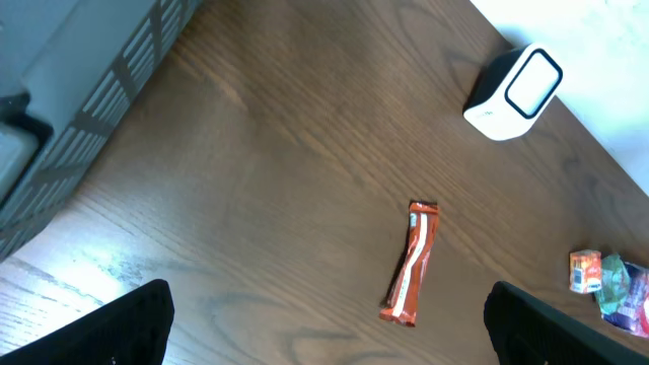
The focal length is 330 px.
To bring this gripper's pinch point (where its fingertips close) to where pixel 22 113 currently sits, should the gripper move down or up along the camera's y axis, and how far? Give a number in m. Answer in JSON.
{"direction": "up", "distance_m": 0.064}

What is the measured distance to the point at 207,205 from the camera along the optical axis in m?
0.378

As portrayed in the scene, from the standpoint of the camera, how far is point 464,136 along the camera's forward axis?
524mm

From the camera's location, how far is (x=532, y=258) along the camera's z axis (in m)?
0.595

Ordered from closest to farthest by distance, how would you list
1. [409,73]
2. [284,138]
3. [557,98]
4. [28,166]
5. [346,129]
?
[28,166], [284,138], [346,129], [409,73], [557,98]

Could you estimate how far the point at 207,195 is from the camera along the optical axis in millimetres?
378

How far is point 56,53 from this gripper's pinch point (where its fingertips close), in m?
0.153

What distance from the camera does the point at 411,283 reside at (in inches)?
18.19

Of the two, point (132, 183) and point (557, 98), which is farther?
point (557, 98)

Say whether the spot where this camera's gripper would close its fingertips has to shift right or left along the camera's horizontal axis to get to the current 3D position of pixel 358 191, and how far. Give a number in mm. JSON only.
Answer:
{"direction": "right", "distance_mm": 44}

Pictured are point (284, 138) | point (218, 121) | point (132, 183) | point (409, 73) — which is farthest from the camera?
point (409, 73)

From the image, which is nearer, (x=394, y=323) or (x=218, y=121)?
(x=218, y=121)

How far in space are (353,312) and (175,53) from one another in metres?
0.393

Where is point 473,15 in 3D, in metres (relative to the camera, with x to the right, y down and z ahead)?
(0.233, -0.268, 0.523)

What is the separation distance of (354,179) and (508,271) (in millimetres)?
344

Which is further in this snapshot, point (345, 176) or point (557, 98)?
point (557, 98)

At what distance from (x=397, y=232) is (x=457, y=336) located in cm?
21.4

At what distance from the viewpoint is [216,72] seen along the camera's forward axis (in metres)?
0.378

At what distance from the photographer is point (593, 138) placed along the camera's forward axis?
656 millimetres

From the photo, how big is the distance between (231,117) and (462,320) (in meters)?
0.473

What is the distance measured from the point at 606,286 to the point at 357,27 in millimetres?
681

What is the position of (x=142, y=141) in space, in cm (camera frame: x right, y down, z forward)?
(-19.8, -4.5, 35.1)

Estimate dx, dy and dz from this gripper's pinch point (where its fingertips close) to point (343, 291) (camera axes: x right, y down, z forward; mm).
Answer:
(23, 114, 354)

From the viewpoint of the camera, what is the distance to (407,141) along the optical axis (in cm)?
48.1

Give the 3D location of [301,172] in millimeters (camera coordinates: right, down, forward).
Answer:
(-33, -13, 421)

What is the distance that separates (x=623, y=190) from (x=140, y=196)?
0.906m

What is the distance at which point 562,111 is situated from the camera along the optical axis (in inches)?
24.20
